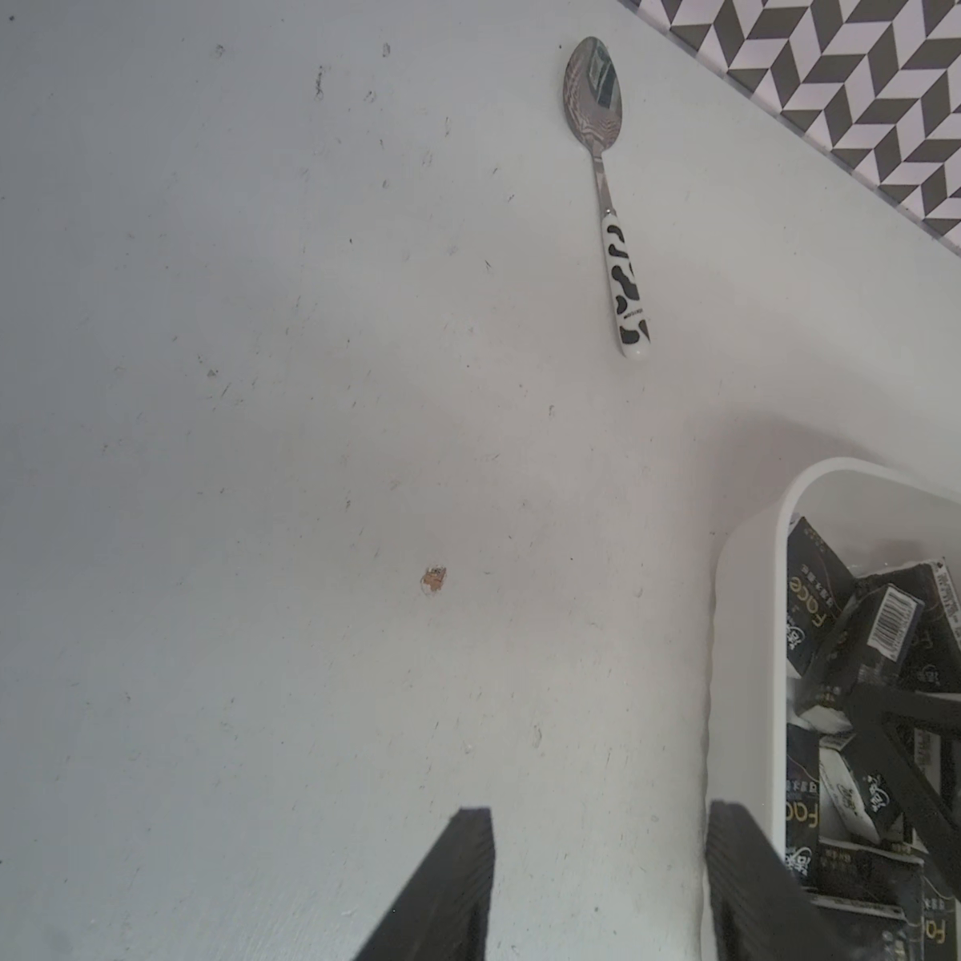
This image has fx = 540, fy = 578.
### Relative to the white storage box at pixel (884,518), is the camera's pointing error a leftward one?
Yes

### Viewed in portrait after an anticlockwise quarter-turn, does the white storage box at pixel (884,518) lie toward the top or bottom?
Top

